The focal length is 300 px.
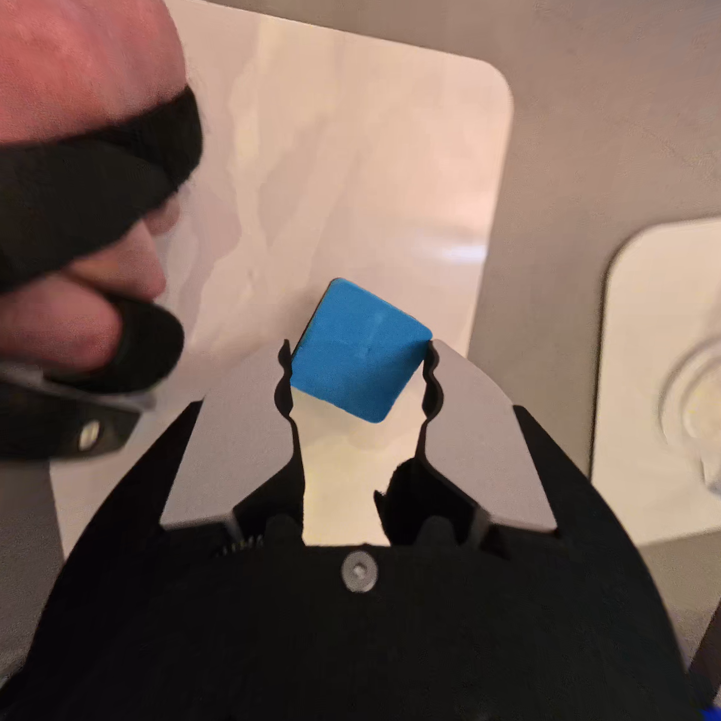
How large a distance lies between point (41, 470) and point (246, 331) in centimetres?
13.7

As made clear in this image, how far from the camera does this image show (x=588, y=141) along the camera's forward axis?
15.8 centimetres

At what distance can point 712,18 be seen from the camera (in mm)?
150

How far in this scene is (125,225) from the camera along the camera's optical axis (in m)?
0.071

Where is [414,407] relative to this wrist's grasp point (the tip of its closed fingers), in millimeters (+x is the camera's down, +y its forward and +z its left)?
(37, 39, -34)

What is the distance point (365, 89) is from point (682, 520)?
13.91 inches

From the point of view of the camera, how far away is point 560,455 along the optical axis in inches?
2.98

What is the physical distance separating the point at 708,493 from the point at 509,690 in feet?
1.001

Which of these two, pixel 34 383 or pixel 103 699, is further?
pixel 34 383

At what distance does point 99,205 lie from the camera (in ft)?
0.207

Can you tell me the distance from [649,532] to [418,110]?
322mm

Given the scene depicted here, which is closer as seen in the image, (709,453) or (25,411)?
(25,411)

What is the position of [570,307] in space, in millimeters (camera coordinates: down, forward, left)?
(-31, 180, -125)

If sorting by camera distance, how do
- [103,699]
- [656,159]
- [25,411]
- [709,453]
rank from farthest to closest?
[709,453]
[656,159]
[25,411]
[103,699]

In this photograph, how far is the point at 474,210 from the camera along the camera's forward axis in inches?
6.29

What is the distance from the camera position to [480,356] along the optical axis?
181 millimetres

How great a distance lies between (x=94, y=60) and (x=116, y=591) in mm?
93

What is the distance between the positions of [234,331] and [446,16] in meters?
0.178

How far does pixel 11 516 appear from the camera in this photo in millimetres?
170

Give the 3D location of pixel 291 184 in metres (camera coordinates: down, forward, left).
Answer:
(-0.086, 0.147, 0.033)

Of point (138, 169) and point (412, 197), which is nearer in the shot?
point (138, 169)

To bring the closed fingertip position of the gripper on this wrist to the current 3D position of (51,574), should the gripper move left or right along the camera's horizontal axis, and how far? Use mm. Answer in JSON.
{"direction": "left", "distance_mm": 185}

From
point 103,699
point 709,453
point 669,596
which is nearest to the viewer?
point 103,699

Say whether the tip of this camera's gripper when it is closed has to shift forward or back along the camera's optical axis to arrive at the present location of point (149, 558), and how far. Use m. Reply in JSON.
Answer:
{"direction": "back", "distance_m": 0.090}

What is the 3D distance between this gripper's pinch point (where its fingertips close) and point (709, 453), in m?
0.258

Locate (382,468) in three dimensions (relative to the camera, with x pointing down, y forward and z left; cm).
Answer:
(6.8, 19.1, -1.4)

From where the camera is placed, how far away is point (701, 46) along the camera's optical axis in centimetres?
15.3
